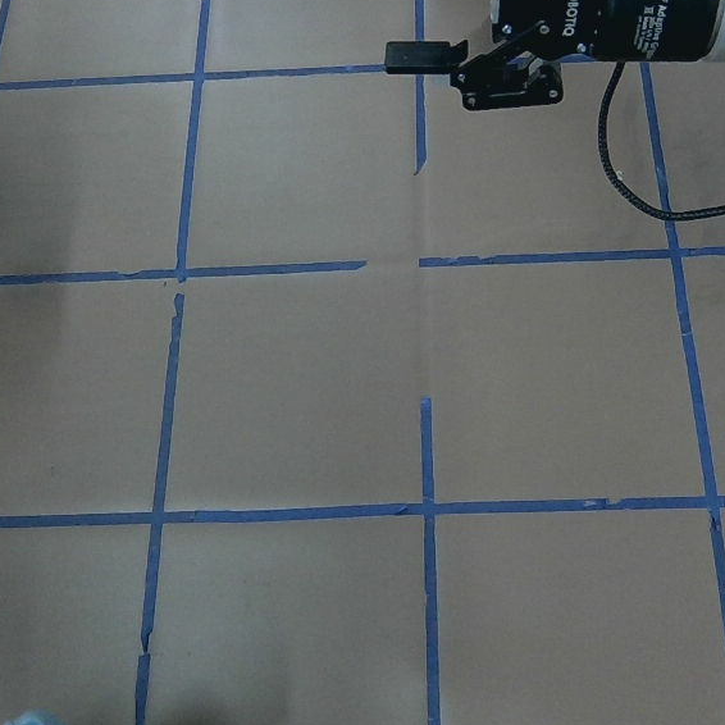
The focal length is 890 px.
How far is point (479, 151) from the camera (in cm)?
93.9
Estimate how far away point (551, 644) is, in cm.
73.4
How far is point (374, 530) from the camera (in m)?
0.78
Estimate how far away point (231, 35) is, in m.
1.01
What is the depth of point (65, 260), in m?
0.91
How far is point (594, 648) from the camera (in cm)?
73.5
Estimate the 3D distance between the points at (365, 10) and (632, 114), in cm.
32.3
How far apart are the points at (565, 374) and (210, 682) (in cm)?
40.4
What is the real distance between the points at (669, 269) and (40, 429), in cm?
61.4
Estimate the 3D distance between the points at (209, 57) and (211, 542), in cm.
52.8
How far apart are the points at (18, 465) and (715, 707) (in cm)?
63.5
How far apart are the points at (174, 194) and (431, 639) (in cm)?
50.6
